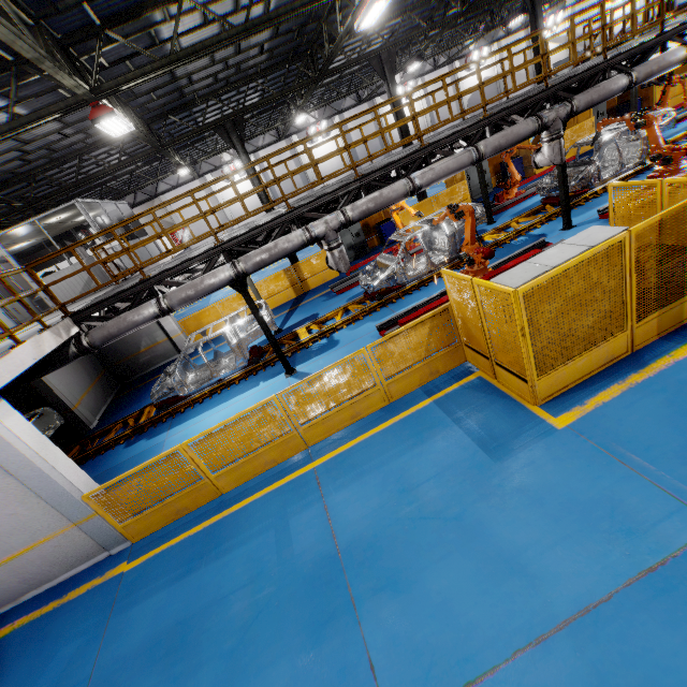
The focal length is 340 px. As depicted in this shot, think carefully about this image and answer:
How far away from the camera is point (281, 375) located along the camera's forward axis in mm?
10680

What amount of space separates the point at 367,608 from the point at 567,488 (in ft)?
9.97

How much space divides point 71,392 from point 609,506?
16252 millimetres

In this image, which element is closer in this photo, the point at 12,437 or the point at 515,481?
the point at 515,481

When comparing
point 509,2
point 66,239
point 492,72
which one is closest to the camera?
point 509,2

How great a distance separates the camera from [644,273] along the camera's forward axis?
552 centimetres

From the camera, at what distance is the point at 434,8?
675 inches

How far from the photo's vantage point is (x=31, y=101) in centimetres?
919

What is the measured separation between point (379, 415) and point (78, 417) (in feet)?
39.6

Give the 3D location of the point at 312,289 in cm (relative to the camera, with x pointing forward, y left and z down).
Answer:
(1728, 154, -273)

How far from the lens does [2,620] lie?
6.61 meters

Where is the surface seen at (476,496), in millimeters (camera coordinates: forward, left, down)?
(4996, -1928, 2225)

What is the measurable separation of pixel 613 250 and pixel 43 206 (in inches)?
1065

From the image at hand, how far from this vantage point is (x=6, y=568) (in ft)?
21.2

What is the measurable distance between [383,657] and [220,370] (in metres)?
9.56

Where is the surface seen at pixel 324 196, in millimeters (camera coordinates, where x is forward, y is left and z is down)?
(8969, 490, -3826)

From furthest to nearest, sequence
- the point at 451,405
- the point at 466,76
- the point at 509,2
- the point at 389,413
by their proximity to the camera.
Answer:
the point at 509,2, the point at 466,76, the point at 389,413, the point at 451,405

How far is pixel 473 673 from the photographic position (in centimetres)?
347

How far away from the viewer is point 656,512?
3990 mm

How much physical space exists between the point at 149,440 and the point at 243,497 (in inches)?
210

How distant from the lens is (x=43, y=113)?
7684mm

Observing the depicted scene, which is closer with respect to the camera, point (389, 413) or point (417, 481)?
point (417, 481)

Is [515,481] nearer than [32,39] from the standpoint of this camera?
Yes
